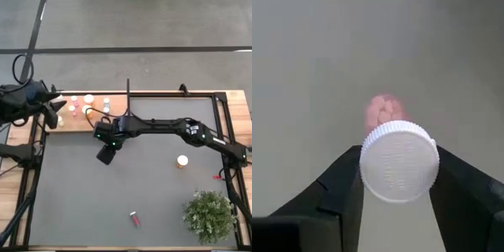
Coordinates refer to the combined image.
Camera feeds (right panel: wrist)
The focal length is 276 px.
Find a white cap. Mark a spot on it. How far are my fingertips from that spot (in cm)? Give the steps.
Where the fingertips would meet: at (399, 161), depth ≈ 10.9 cm
White cap: at (399, 162), depth ≈ 7.6 cm
Ahead = object depth - fingertip depth = 7.6 - 10.9 = -3.3 cm
Right of the fingertips ≈ -0.3 cm
Down from the fingertips ≈ -0.5 cm
Distance = √(ahead² + right² + down²) = √((-3.3)² + (-0.3)² + (-0.5)²) = 3.4 cm
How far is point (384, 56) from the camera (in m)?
0.16
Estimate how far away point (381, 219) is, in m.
0.17
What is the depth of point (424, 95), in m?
0.15
